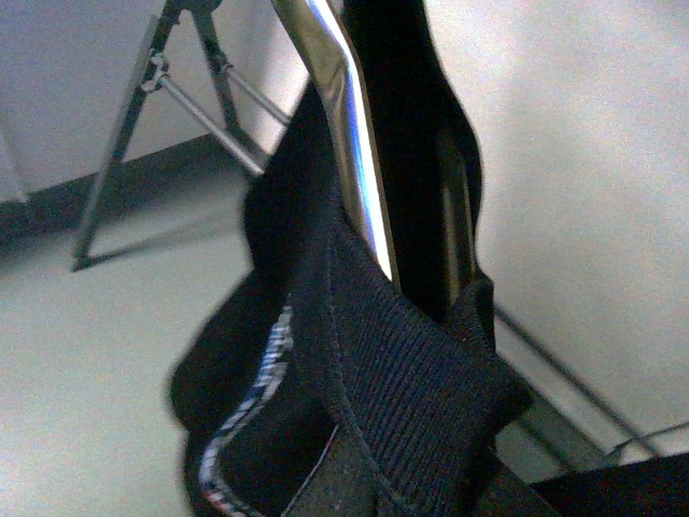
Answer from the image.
* **the surface at (367, 369) camera range (centimeters):** 7.0
* **distance from camera to the surface at (391, 377) (centimeters):** 6.8
* **distance from camera to the surface at (507, 388) (centimeters):** 6.6
